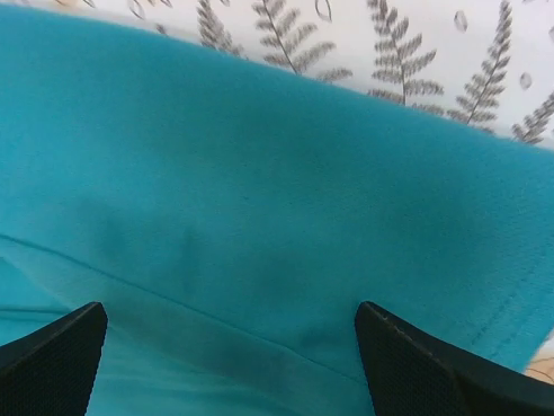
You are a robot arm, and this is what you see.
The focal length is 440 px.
<question>Horizontally speaking, is the teal cloth located at (x=66, y=162) right of the tool tip?</question>
<answer>no</answer>
<question>Along the approach axis only, how far from the fingertips to the teal cloth located at (x=66, y=162) (cm)? Number only.</question>
<answer>4.7</answer>
